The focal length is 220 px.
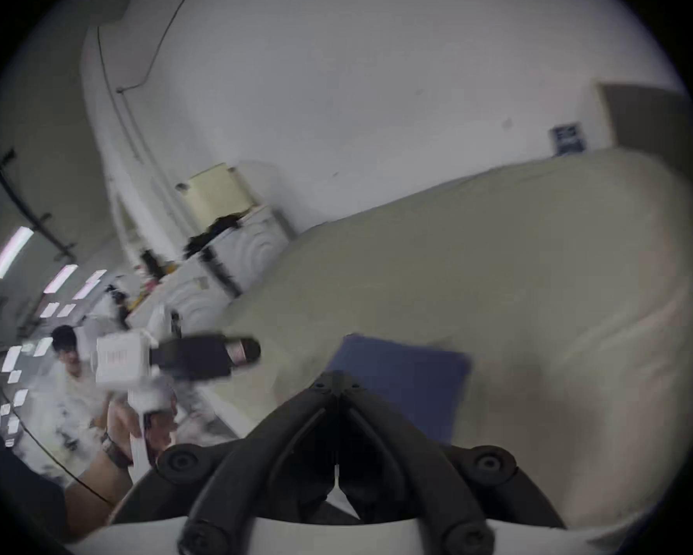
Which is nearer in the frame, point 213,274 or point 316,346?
point 316,346

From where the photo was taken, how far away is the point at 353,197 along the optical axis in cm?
130.9

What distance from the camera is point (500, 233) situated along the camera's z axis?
16.63 inches

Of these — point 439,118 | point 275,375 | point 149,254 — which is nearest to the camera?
point 275,375

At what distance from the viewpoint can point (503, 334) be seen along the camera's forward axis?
0.830ft

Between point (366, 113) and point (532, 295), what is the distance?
43.88 inches

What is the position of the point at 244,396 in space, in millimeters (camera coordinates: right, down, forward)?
(-235, 277, 428)

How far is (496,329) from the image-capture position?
0.874 ft

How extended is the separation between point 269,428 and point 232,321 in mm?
933

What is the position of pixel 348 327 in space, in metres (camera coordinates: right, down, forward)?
(0.004, 0.103, 0.453)

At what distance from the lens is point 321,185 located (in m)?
1.346

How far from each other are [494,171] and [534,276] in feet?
2.372

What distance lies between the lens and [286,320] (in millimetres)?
616

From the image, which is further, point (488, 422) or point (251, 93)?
point (251, 93)

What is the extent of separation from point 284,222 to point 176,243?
3.527 ft

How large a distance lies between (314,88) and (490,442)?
1476mm

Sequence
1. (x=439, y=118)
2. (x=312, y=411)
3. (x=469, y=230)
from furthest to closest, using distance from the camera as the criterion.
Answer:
(x=439, y=118)
(x=469, y=230)
(x=312, y=411)

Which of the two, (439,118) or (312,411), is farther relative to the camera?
(439,118)

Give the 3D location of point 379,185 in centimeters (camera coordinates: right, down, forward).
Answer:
(18.9, -52.4, 118.3)

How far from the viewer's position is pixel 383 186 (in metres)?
1.176

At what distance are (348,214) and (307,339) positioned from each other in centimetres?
107.6

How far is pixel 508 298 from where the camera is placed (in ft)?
0.957

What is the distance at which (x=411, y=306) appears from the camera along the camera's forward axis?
40.3cm
